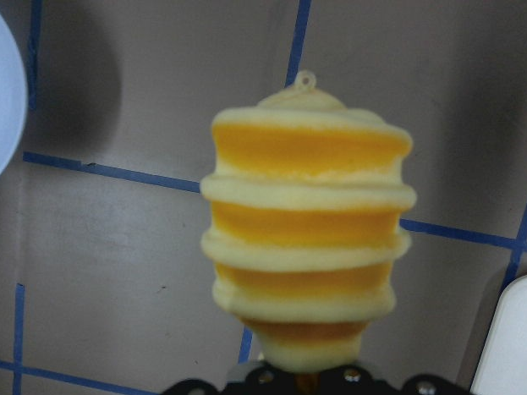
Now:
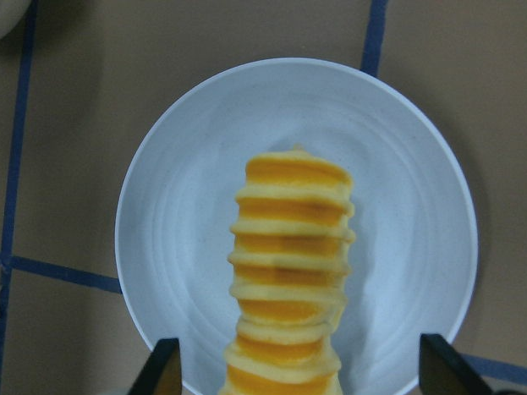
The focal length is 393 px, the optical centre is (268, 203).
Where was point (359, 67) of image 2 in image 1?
out of view
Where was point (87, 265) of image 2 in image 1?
out of view
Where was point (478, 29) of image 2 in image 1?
out of view
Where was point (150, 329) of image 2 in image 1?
out of view
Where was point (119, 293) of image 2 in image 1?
out of view
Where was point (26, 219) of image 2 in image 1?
out of view
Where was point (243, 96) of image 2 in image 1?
out of view
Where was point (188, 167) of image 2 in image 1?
out of view
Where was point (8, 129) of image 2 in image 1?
out of view
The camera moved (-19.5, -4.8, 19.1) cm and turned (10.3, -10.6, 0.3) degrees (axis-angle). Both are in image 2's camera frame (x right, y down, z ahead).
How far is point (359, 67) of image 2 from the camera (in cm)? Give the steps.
Match in image 1: out of view, so can't triangulate
Depth by eye ≈ 22.7 cm
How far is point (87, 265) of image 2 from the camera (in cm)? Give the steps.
Match in image 1: out of view, so can't triangulate
Depth by eye ≈ 27.7 cm
